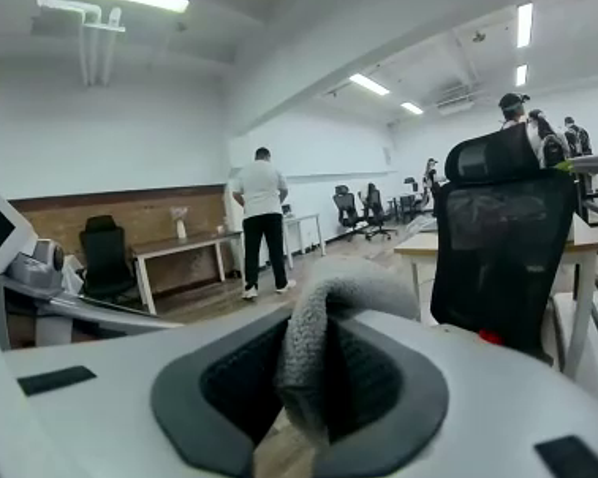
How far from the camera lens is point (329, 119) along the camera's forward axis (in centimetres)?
474.5

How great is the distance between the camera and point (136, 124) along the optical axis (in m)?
2.432

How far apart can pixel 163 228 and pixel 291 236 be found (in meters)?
2.188

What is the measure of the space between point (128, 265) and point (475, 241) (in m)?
3.181

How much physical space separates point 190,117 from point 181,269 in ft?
6.808

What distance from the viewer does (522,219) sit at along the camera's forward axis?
515mm

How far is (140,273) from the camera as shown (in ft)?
7.553

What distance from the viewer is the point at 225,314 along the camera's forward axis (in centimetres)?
239.3

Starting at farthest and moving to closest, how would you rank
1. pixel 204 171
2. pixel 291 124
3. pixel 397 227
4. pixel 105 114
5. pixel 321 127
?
pixel 397 227 → pixel 321 127 → pixel 291 124 → pixel 204 171 → pixel 105 114

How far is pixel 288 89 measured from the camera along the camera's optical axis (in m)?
2.187

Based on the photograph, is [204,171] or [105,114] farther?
[204,171]

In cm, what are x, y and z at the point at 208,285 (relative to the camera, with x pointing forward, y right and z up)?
(328.6, -125.3, -67.3)

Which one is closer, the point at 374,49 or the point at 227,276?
the point at 374,49

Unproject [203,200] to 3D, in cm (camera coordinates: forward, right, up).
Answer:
(322.0, -135.1, 50.9)

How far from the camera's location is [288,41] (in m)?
1.988

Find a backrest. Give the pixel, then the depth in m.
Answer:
[503, 254], 0.579 m

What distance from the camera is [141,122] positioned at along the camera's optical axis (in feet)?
8.077

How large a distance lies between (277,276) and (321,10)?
282.4 cm
